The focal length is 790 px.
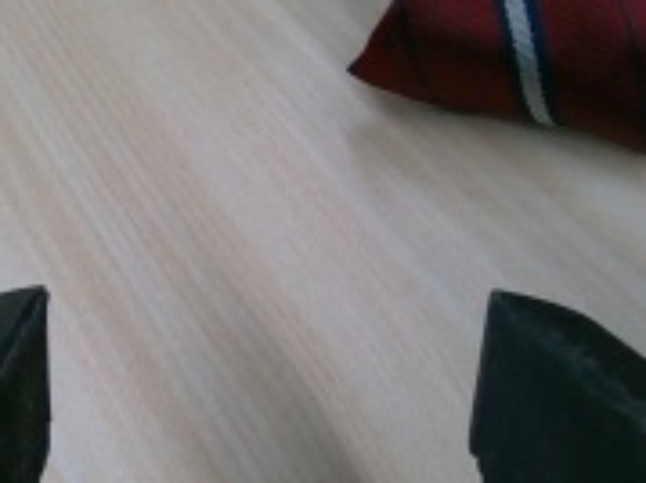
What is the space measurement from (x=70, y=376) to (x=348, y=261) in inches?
2.46

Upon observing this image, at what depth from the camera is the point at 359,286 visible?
0.538ft

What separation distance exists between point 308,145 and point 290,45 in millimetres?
28

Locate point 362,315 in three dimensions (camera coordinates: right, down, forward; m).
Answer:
(0.007, 0.015, 0.161)

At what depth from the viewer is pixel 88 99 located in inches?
7.19

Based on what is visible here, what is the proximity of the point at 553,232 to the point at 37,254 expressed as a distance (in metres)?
0.109

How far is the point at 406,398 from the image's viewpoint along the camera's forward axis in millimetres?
155

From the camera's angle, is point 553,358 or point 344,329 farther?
point 344,329

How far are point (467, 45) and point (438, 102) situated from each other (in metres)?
0.017

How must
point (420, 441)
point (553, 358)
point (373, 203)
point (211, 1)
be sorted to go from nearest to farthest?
point (553, 358), point (420, 441), point (373, 203), point (211, 1)

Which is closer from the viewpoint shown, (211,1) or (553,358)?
(553,358)

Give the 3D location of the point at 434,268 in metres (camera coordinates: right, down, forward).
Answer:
(0.022, 0.006, 0.166)

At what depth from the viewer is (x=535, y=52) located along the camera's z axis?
0.516 ft

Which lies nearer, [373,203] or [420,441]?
[420,441]

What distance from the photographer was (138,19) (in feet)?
0.629

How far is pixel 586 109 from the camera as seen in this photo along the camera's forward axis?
165mm

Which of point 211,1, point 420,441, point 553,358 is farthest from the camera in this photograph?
point 211,1

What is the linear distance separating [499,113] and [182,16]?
78mm

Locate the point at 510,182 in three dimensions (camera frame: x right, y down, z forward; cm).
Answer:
(3.8, -1.2, 17.4)

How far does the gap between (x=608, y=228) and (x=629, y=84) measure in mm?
28

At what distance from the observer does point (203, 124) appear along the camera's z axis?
7.07 inches

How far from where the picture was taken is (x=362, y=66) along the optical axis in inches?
6.56

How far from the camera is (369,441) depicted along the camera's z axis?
15.1cm
